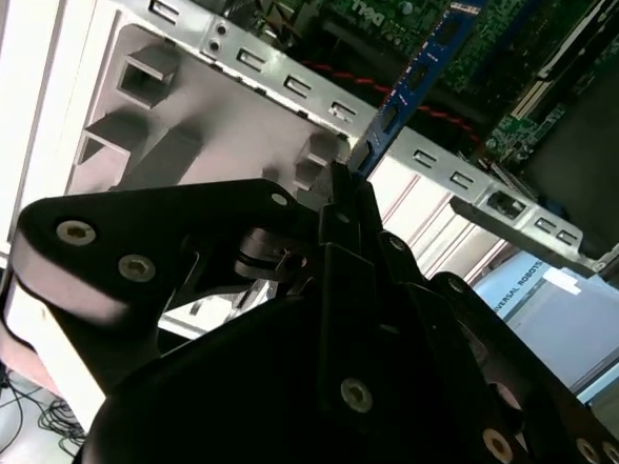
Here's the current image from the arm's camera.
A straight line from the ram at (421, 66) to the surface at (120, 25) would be 11 inches long.
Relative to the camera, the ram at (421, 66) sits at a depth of 6 inches.
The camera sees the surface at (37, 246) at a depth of 3 inches.
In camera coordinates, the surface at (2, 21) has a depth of 12 inches.
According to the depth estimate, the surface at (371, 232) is 5 inches from the camera.
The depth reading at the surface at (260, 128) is 14 inches.
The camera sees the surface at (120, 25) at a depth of 12 inches.
